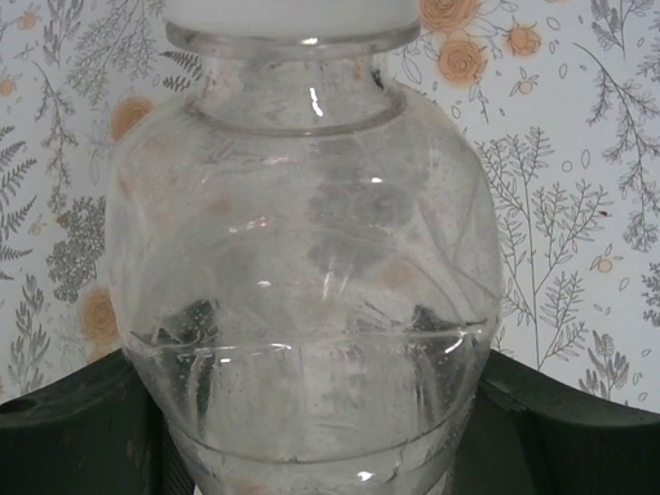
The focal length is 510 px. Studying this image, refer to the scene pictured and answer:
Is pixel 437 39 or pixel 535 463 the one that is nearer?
pixel 535 463

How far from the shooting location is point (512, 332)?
30.9cm

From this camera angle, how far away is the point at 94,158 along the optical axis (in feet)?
1.255

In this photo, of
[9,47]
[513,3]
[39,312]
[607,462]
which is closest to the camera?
[607,462]

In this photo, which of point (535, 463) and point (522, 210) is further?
point (522, 210)

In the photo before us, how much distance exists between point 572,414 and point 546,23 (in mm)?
313

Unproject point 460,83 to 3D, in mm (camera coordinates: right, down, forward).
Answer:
(83, -105, 327)

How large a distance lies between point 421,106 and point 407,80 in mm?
19

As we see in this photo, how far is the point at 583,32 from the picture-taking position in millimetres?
313

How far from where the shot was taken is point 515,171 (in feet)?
1.037

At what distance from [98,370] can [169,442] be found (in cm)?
2.4

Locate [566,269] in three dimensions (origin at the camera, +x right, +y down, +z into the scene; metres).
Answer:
(0.141, 0.013, 0.306)

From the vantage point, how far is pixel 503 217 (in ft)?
1.036

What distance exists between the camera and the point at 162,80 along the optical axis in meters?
0.374

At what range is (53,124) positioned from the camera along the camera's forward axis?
39.3 centimetres

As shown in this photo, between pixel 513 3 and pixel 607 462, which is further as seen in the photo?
pixel 513 3

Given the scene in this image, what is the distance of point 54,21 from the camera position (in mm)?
400

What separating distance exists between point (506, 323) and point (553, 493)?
26.3cm

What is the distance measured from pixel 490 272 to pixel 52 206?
0.329m

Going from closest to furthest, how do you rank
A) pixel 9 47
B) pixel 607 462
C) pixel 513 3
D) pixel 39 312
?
1. pixel 607 462
2. pixel 513 3
3. pixel 39 312
4. pixel 9 47

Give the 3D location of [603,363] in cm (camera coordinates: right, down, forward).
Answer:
(15.9, 6.8, 29.8)

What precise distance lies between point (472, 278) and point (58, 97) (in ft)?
1.130

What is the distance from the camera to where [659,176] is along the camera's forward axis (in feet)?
0.981
